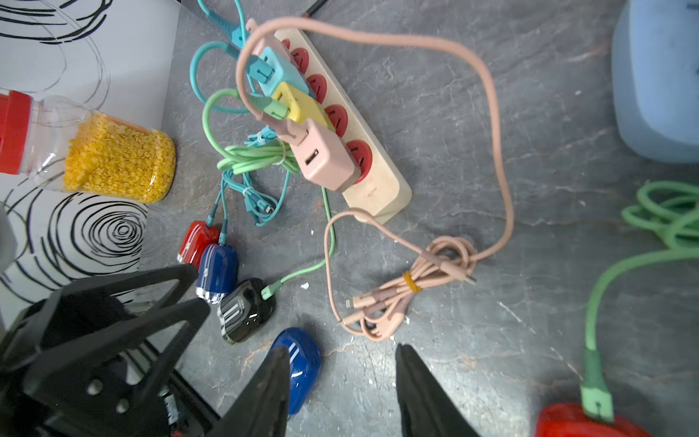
If a conveyor moved the black shaver at pixel (246,310) sideways until it reached the gripper, would it carry the black shaver at pixel (246,310) right or left in the camera image? Answer in JSON.
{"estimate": "right"}
Suppose a toy car drives from the red shaver at pixel (197,242) straight to the photo's right side. Does it have to cross the middle of the photo? Answer in JSON.
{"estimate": "yes"}
